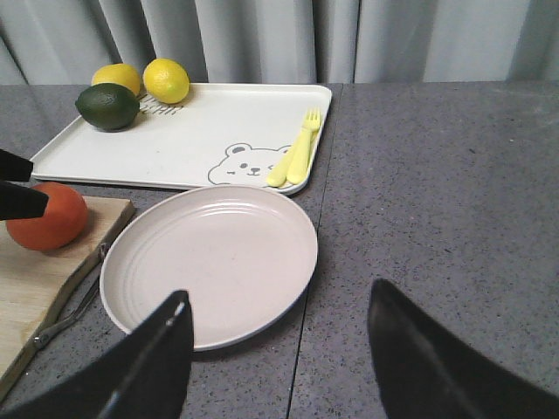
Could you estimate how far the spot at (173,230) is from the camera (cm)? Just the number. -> 45.9
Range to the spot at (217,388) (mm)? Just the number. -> 323
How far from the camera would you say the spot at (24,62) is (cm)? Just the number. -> 80.1
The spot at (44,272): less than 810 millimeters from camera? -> yes
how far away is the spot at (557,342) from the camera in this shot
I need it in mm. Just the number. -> 325
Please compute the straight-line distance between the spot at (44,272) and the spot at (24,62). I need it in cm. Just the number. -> 56.1
